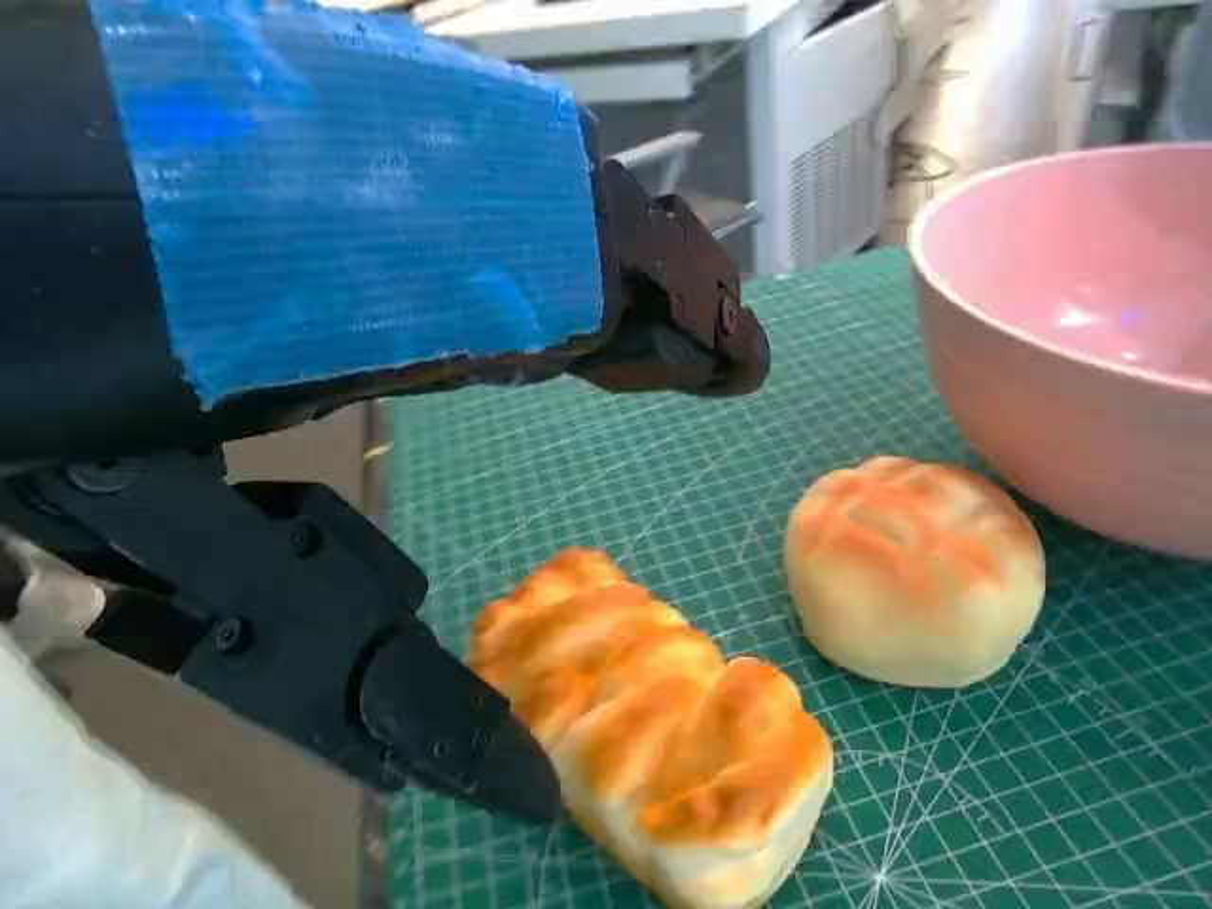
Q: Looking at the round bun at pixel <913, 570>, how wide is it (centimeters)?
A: 7.5 cm
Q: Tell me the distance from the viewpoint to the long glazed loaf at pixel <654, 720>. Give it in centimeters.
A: 17.2 cm
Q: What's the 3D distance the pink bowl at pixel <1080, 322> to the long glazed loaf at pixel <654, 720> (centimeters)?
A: 27.1 cm
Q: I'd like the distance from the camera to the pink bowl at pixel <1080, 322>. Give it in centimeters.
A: 31.8 cm
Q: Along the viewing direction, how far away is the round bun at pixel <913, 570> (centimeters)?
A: 21.1 cm
